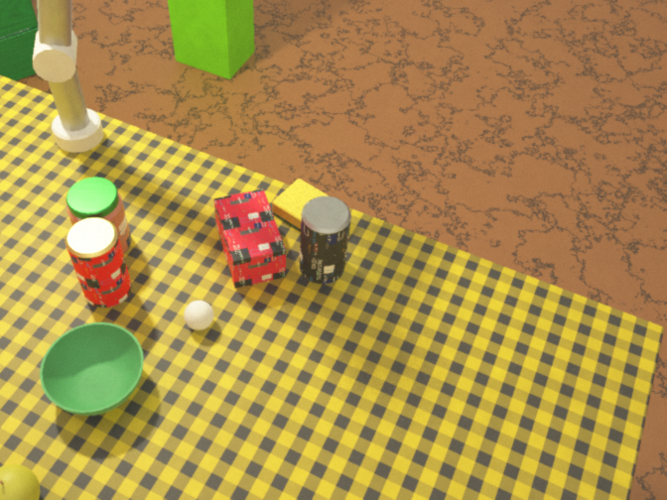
<question>Tell me the distance from the viewpoint to the spot at x=340, y=271.
a: 2179 mm
b: 470 mm
c: 1013 mm</question>
<answer>c: 1013 mm</answer>
<question>Can you tell me which is farther away, the spot at x=288, y=180 or the ball near x=199, y=314?
a: the ball near x=199, y=314
b: the spot at x=288, y=180</question>
<answer>b: the spot at x=288, y=180</answer>
<question>how far is it the bowl near x=91, y=368 to the spot at x=76, y=218
a: 203 mm
b: 399 mm
c: 103 mm
d: 53 mm</question>
<answer>a: 203 mm</answer>
<question>the camera and the can near x=98, y=262 less than 2000 mm apart?
a: No
b: Yes</question>
<answer>b: Yes</answer>
<question>Of the bowl near x=91, y=368 and the spot at x=123, y=84, which is a longer way from the camera?
a: the spot at x=123, y=84
b: the bowl near x=91, y=368</question>
<answer>a: the spot at x=123, y=84</answer>
